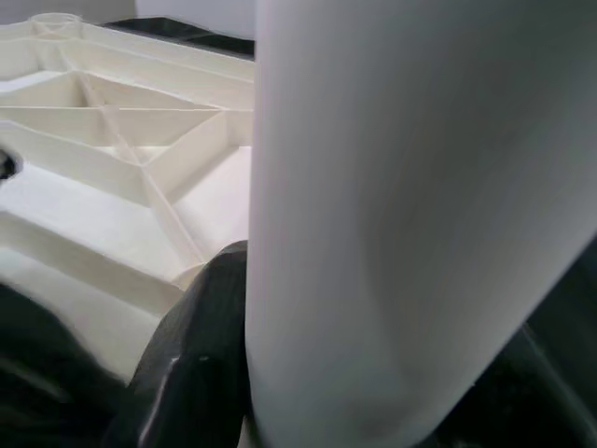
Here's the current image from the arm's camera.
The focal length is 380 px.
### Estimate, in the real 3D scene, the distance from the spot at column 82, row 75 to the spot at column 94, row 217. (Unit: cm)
Approximately 19.3 cm.

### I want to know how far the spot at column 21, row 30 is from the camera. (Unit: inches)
Approximately 16.3 in.

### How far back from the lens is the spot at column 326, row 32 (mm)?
Approximately 43 mm.

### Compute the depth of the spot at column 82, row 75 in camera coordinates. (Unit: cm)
Approximately 35.1 cm.

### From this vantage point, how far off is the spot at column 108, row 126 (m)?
Approximately 0.295 m.

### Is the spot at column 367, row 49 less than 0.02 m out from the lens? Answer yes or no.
No.

